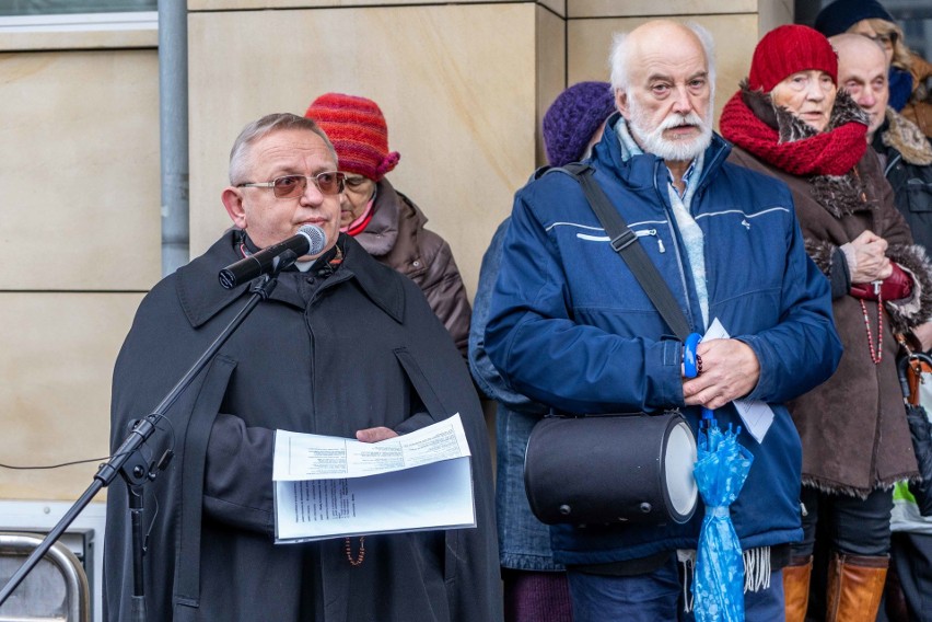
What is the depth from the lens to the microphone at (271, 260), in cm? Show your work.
Opposite edges: (218, 278), (325, 234)
True size parallel to the image plane ≈ 24.9 cm
Size in the image = √((325 − 218)² + (278 − 234)²) = 116 px
Focal length ≈ 2620 px
Distance = focal length × true size / size in the image = 2620 × 24.9 / 116 = 562.4 cm
